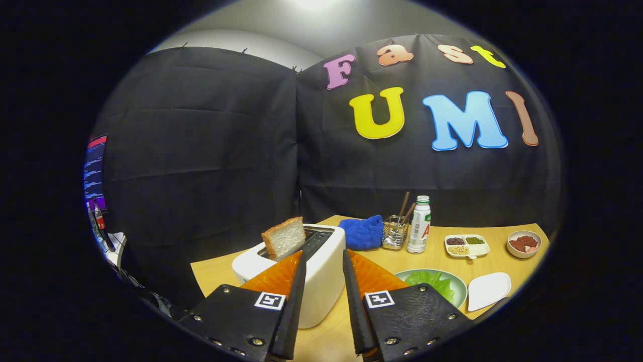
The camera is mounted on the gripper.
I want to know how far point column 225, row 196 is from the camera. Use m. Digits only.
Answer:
0.789
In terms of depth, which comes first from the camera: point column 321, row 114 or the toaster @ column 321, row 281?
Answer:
toaster @ column 321, row 281
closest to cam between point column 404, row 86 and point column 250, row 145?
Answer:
point column 404, row 86
